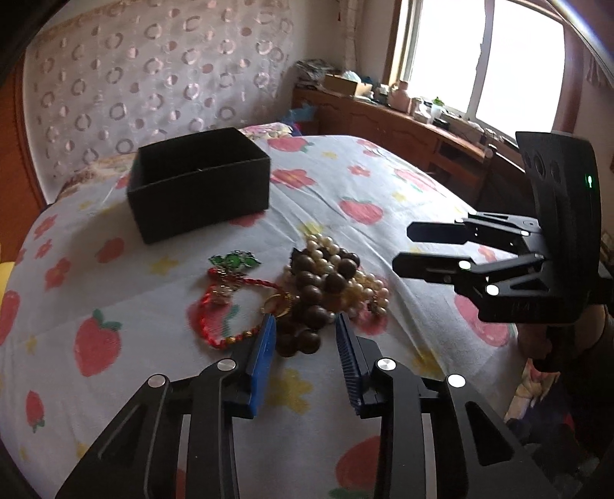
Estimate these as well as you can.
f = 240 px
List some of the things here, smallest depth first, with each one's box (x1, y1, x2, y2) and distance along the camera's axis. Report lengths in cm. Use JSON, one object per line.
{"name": "red beaded bracelet", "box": [199, 267, 292, 349], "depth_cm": 14.9}
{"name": "black box", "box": [127, 128, 271, 244], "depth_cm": 16.0}
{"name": "wooden cabinet", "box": [293, 89, 489, 204], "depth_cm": 100.3}
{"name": "cardboard box", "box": [441, 114, 483, 144], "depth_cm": 114.3}
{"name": "pink vase", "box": [388, 81, 411, 113], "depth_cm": 129.7}
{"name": "cardboard box", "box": [323, 74, 372, 97], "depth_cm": 144.9}

